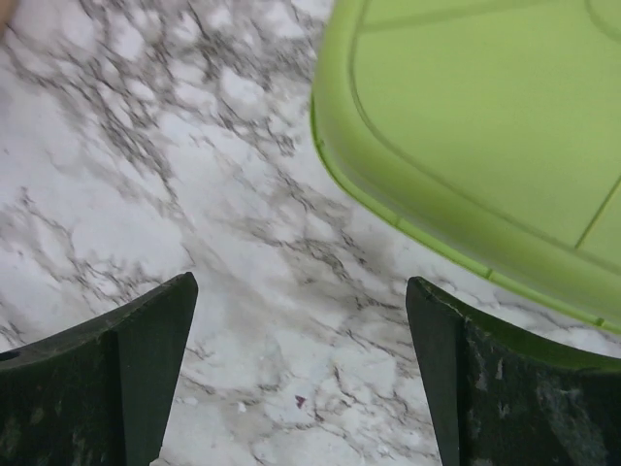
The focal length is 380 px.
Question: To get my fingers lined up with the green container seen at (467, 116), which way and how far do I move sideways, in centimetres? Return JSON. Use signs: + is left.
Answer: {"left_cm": -5.9}

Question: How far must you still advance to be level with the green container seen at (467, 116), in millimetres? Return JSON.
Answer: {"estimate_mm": 35}

